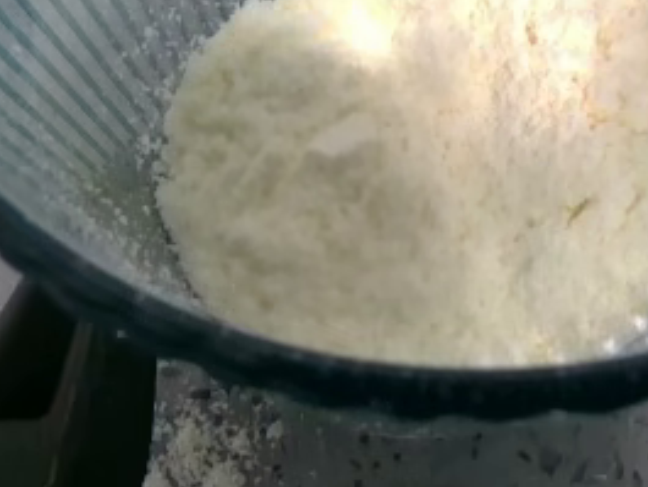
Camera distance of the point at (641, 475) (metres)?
0.136 m.
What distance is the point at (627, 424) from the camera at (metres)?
0.138 m.
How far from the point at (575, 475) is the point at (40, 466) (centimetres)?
9.5 cm.
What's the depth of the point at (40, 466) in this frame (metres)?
0.074 m.
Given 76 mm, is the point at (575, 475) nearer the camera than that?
No.
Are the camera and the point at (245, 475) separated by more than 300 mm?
No.
